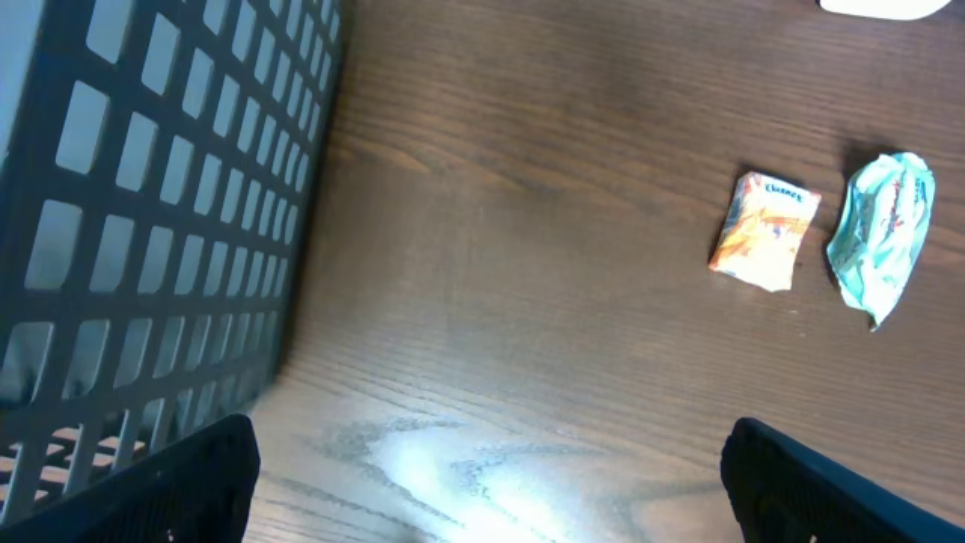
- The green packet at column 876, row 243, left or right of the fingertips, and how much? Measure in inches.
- Right: 10.5 inches
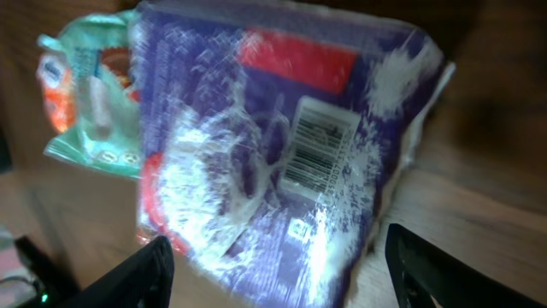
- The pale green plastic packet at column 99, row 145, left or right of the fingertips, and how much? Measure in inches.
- Left: 4.8 inches
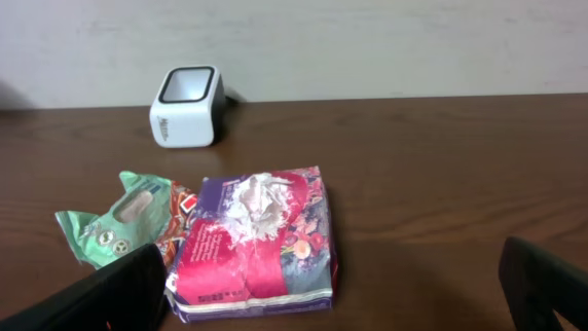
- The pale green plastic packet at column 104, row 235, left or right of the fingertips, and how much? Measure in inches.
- Left: 7.5 inches
